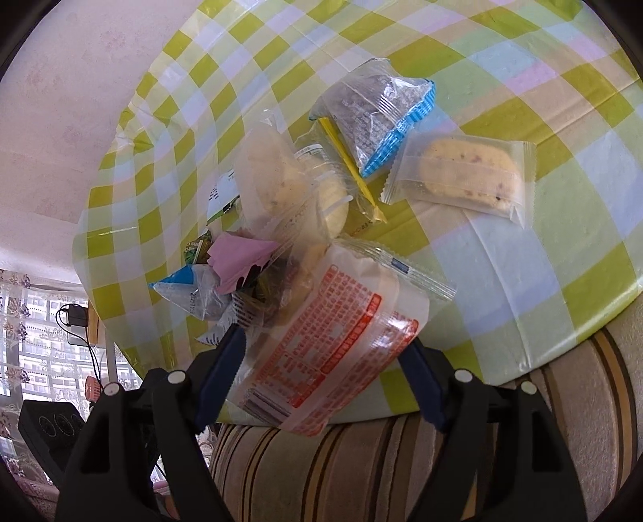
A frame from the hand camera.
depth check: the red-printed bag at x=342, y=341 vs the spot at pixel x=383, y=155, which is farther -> spot at pixel x=383, y=155
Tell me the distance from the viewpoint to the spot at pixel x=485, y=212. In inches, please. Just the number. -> 4.1
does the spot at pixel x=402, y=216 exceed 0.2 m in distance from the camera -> Nope
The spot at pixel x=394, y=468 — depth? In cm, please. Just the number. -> 9.1
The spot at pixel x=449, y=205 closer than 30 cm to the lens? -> Yep
